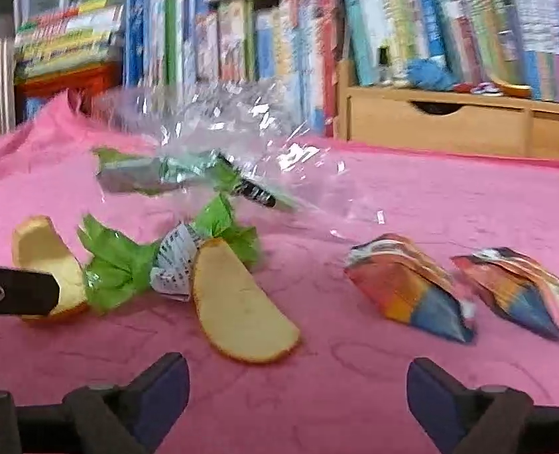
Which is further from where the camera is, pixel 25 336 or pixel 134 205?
pixel 134 205

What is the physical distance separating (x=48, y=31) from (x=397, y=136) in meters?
0.630

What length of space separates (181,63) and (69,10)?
9.71 inches

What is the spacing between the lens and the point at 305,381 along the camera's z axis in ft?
0.678

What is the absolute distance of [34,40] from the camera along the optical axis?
2.548 ft

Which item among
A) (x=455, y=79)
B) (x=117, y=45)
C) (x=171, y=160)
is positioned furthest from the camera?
(x=117, y=45)

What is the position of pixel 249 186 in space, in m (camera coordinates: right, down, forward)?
(-0.019, -0.026, 0.320)

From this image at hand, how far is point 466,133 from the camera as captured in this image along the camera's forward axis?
610 millimetres

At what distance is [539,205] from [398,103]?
0.274 metres

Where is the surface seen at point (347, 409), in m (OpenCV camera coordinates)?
(0.027, 0.073, 0.188)

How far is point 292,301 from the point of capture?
0.274 meters

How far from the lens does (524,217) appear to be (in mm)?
385

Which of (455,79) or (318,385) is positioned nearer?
(318,385)

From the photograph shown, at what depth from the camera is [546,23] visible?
1.754 ft

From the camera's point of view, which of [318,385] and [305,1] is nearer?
[318,385]

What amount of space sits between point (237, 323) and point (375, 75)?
0.528m

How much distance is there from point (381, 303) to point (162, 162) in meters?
0.157

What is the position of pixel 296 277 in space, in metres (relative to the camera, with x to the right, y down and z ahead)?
(0.010, 0.031, 0.301)

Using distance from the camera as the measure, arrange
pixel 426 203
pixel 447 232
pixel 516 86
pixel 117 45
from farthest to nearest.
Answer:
pixel 117 45
pixel 516 86
pixel 426 203
pixel 447 232

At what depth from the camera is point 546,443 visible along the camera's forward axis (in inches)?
2.94

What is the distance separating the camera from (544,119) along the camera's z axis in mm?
566

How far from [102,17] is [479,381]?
2.522 feet

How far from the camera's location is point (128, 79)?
29.52 inches
